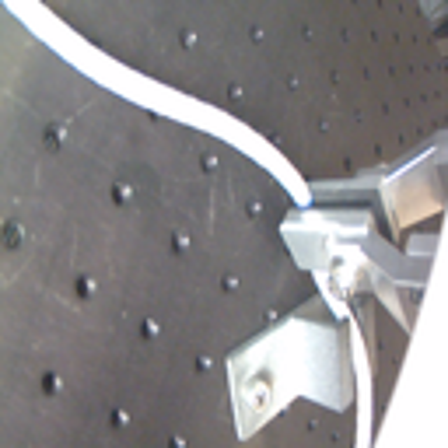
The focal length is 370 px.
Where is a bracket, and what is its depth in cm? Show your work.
Pixel: (292, 376)
Edge pixels: (228, 383), (349, 347)
Apparent span = √((349 − 228)² + (383 − 347)²) = 126 px
True span ≈ 4.8 cm
Distance = focal length × true span / apparent span = 370 × 4.8 / 126 = 14.1 cm
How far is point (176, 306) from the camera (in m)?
0.124
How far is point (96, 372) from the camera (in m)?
0.107
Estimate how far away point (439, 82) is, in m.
0.273
